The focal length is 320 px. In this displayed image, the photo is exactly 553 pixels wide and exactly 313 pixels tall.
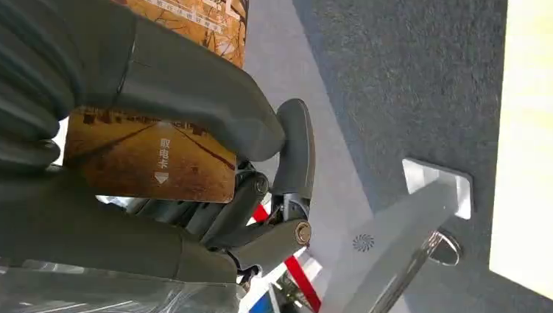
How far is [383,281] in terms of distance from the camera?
130.7 cm

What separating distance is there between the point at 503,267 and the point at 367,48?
1175 mm

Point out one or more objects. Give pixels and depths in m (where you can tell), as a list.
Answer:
- grey stand [389,252]: 1.305 m
- brown card [149,159]

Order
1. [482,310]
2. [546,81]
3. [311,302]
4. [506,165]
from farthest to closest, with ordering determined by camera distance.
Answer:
[482,310]
[311,302]
[506,165]
[546,81]

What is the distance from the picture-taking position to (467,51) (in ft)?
3.546

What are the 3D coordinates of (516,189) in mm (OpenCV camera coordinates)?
(248, 34, 322)

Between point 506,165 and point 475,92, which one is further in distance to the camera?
point 475,92

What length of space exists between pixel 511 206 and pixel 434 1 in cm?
95.9

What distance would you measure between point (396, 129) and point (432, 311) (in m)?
1.891

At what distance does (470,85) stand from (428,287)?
1.830m

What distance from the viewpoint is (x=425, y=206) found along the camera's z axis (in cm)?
141.0

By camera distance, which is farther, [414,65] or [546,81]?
[414,65]

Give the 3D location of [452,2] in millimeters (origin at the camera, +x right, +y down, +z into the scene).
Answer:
(564, -493, 1021)

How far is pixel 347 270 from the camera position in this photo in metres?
1.287

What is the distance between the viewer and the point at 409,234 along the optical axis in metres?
1.371

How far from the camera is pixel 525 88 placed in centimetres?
25.4

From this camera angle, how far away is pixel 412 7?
1.139 meters

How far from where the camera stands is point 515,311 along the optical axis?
5.858 feet
